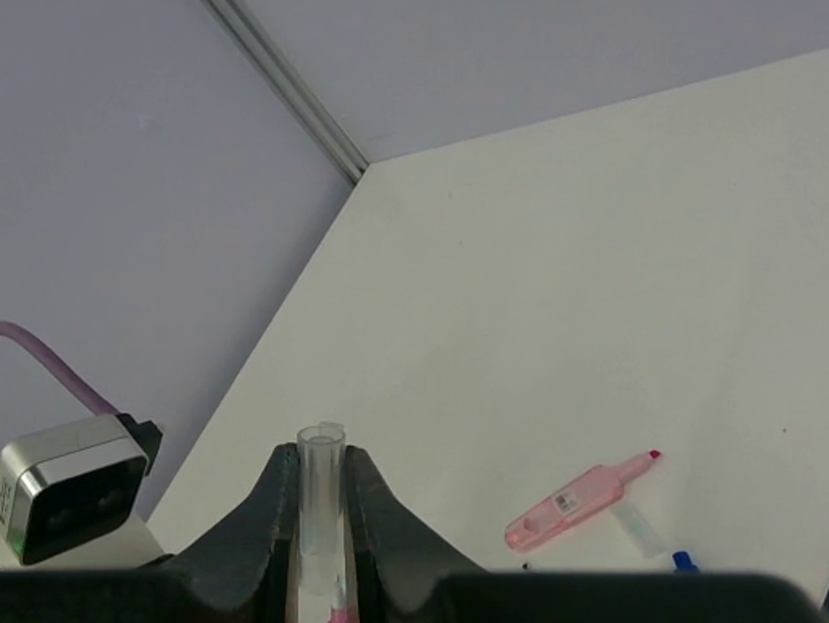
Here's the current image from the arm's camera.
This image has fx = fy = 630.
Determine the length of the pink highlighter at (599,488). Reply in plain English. The object referred to as the pink highlighter at (599,488) is roughly 11.6 centimetres long.
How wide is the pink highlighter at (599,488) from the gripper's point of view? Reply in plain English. Side to side, the width of the pink highlighter at (599,488) is about 2.6 centimetres.
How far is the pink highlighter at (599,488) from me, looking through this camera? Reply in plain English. The pink highlighter at (599,488) has a depth from the camera of 41.7 centimetres.
